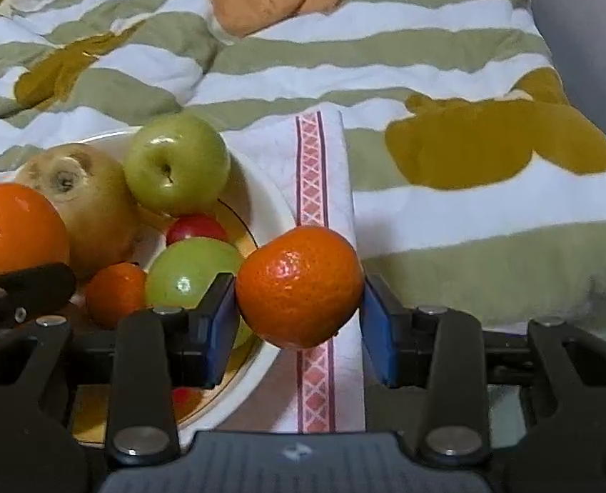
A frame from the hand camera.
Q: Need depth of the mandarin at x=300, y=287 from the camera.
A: 12.8 cm
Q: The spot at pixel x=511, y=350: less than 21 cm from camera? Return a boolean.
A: true
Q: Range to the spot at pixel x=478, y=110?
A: 47.5 cm
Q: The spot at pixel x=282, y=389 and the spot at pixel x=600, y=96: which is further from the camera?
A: the spot at pixel x=600, y=96
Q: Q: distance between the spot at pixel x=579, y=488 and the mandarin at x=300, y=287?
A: 8.6 cm
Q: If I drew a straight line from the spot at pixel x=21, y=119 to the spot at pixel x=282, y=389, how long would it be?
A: 61.8 cm
